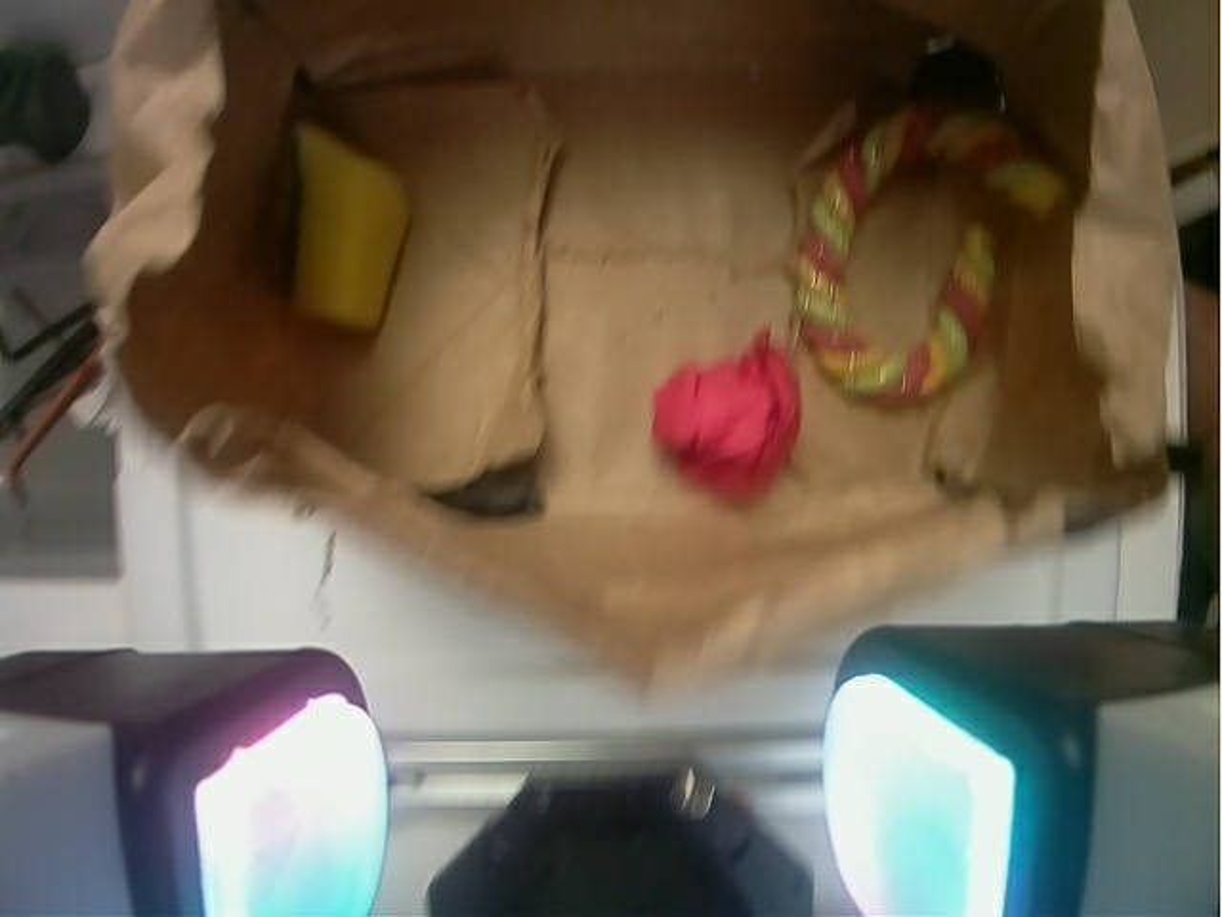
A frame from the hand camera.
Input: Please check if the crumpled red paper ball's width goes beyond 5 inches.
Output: Nope
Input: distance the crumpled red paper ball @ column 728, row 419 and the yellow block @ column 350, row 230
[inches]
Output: 5.9 inches
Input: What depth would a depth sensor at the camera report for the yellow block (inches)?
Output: 8.7 inches
